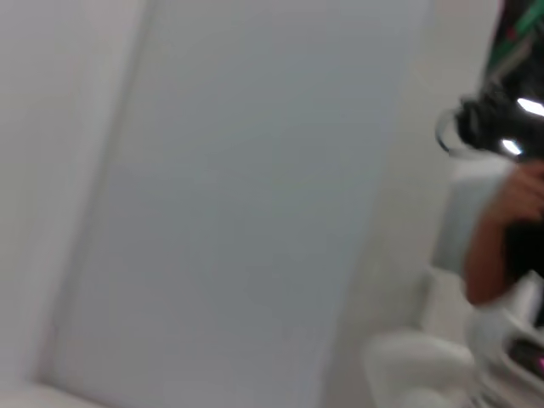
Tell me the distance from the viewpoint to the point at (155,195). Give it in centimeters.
approx. 72.4 cm
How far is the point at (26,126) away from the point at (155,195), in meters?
approx. 0.207 m
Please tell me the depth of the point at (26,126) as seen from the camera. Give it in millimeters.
approx. 556 mm
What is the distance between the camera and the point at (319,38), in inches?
approx. 28.2 in
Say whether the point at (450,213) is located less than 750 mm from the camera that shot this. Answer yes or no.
no
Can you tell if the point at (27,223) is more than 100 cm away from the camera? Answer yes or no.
no
